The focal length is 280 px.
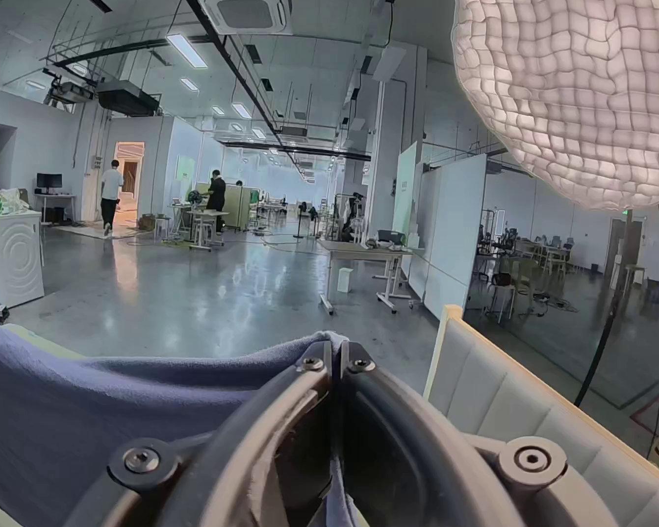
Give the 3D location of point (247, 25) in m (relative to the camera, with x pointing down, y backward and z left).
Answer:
(-2.769, -2.381, 1.021)

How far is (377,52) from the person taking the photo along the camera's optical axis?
191.43 inches

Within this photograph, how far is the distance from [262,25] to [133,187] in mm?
5570

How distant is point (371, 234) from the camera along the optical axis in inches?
221.84

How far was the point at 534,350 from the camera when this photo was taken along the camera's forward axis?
2.453 m

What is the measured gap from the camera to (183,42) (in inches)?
111.79

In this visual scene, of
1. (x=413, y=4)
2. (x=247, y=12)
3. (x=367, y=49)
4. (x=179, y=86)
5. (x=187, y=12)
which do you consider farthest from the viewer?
(x=179, y=86)

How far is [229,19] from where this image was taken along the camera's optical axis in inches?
87.26

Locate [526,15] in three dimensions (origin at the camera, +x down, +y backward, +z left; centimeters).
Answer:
(-56.1, -35.2, -46.6)

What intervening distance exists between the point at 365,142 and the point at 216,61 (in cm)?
424.1

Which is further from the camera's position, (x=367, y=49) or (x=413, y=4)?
(x=367, y=49)

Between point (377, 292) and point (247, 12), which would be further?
point (377, 292)

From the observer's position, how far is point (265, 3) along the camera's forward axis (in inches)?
77.03

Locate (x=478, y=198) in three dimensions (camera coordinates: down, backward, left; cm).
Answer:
(-54.9, -219.0, -132.1)

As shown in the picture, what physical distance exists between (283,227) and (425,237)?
4046mm

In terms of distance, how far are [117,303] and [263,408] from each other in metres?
3.128

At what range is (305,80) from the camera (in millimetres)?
6339

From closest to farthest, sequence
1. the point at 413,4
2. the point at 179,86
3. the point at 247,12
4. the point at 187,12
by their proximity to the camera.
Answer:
1. the point at 247,12
2. the point at 187,12
3. the point at 413,4
4. the point at 179,86

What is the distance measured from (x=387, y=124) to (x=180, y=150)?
16.702 ft

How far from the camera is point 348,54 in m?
5.192

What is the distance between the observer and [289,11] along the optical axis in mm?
2157

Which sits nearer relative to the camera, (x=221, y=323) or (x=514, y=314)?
(x=221, y=323)

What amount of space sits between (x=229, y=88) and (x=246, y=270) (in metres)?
5.022
